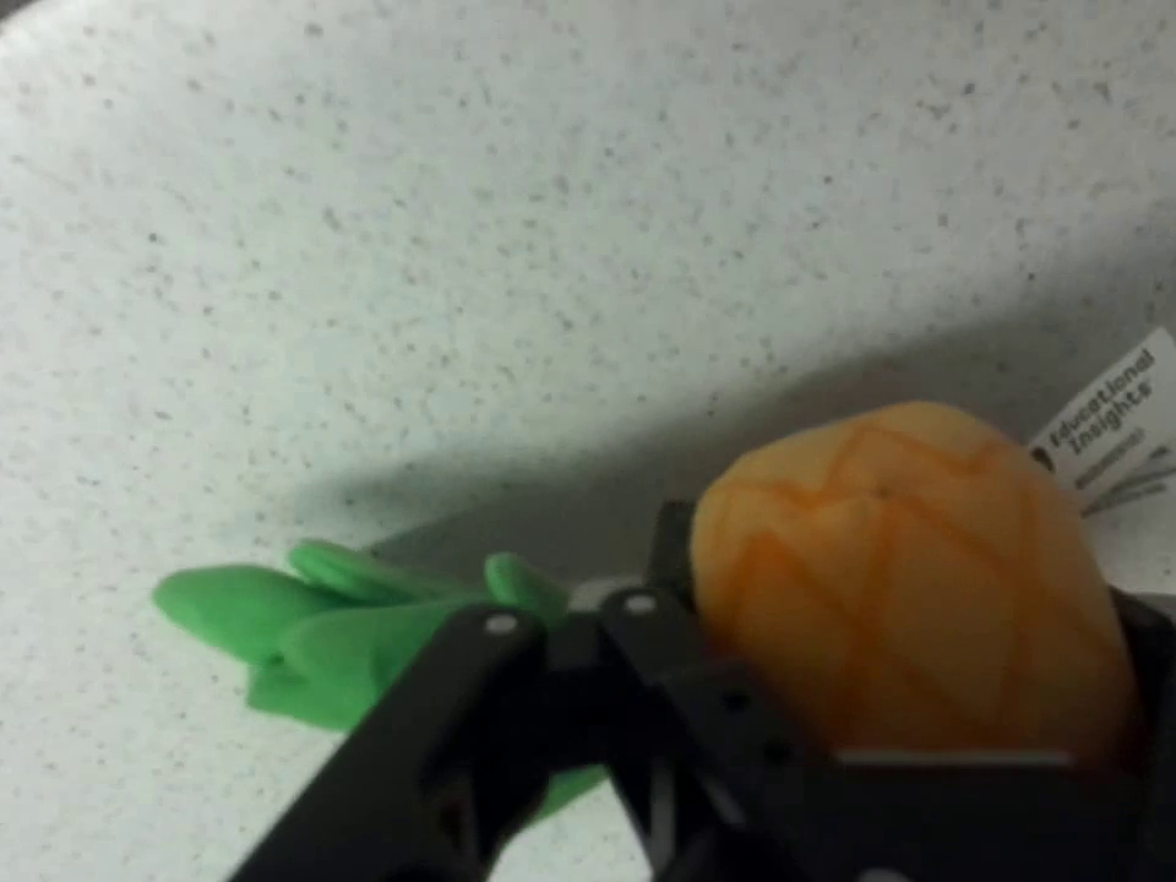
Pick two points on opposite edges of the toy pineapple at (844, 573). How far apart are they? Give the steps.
Actual size ≈ 5.9 cm
Endpoints: (690, 565), (1107, 588)
Size in the image = √((1107 - 690)² + (588 - 565)²) = 418 px
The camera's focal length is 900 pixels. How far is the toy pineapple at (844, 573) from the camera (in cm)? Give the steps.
Distance from the camera = focal length · actual size / size in the image = 900 · 5.9 / 418 = 12.7 cm
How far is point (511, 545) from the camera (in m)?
0.196
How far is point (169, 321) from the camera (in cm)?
16.4
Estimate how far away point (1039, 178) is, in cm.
15.5
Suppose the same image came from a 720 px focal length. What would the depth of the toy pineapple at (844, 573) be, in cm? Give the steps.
Distance from the camera = focal length · actual size / size in the image = 720 · 5.9 / 418 = 10.2 cm
